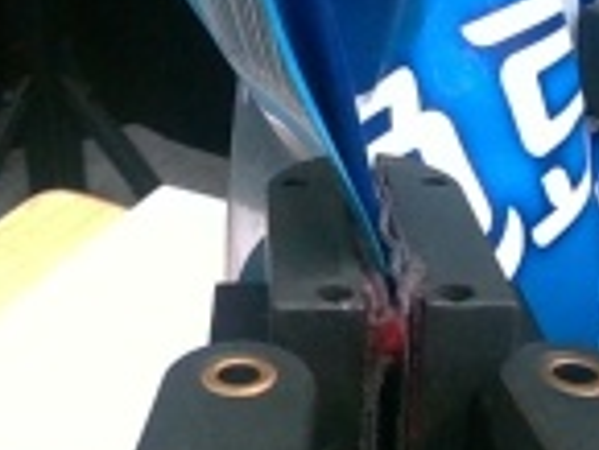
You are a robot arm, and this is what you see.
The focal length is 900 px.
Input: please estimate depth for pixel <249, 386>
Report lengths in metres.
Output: Its depth is about 0.073 metres.
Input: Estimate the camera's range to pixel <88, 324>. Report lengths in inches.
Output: 20.1 inches.
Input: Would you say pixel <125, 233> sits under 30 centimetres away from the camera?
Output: No.
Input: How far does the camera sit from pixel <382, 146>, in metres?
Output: Estimated at 0.121 metres.
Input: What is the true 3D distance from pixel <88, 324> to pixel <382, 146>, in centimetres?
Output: About 41.6 centimetres, straight-line.
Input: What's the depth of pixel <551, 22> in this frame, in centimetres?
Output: 14.8 centimetres.
